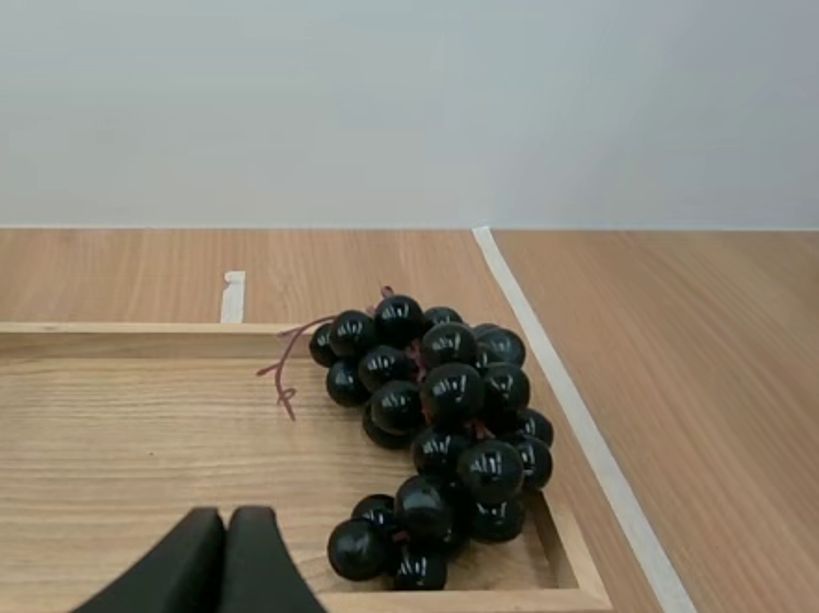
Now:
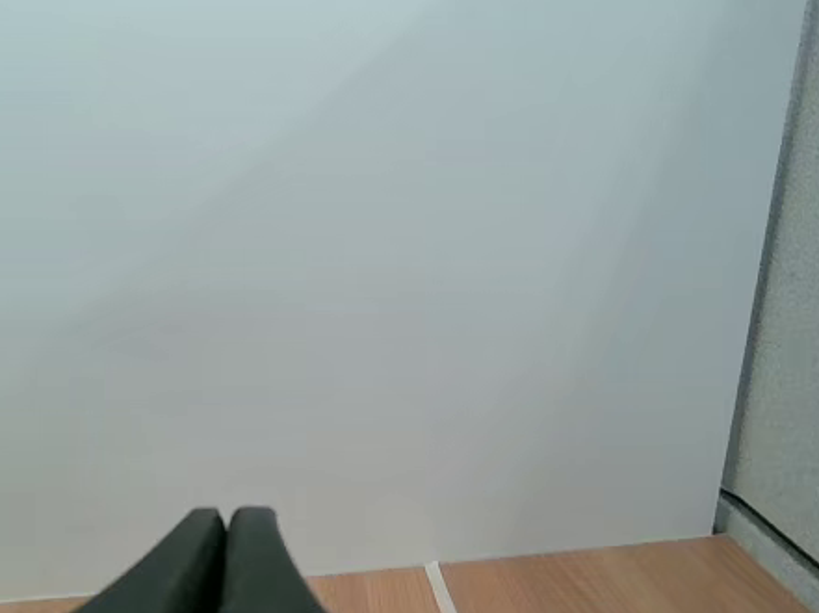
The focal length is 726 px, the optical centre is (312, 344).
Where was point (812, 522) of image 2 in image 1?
out of view
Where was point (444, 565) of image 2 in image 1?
[497, 231]
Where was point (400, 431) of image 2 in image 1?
[469, 28]
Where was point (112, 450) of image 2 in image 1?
[75, 9]
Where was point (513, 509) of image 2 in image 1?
[596, 167]
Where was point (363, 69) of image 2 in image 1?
out of view
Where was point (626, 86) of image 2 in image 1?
out of view
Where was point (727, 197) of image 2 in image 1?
out of view
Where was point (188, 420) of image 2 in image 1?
out of view
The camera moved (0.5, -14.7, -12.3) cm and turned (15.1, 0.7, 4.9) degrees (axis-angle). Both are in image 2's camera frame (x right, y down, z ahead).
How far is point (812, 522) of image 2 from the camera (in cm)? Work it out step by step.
Match in image 1: out of view, so can't triangulate
Depth by eye ~ 56.3 cm
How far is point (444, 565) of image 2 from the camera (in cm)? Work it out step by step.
Match in image 1: (497, 231)
Lens distortion: small
Corrected for the turn = (497, 231) rotated by (-15.1, -0.7, -4.9) degrees = (484, 408)
Shift in y = 408 - 565 = -157 px
Pixels from centre = 408 - 344 = 64 px
Depth = (focal length * move down - pixels from centre * move ahead) / shift = (726 * (-14.7) - 64 * (-12.3)) / (-157) = (-10672.2 - (-787.2)) / (-157) = -9885 / (-157) = 63.0 cm
